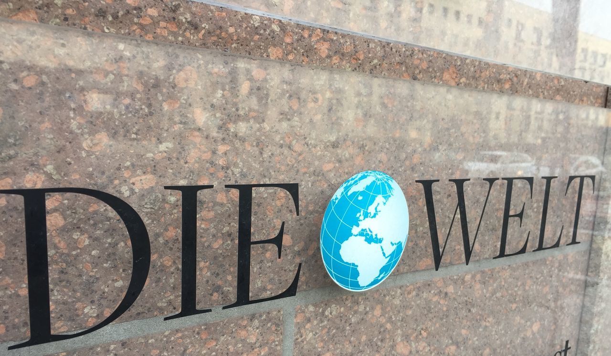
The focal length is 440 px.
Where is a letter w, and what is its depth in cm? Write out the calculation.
Location: (458, 209)
Opposite edges: (437, 270), (458, 179)
Apparent span = √((458 − 437)² + (270 − 179)²) = 93 px
True span ≈ 17.0 cm
Depth = focal length × true span ÷ apparent span = 440 × 17.0 ÷ 93 = 80.4 cm
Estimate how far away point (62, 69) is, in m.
0.51
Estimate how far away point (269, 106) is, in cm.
61.8
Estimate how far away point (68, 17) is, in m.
0.51
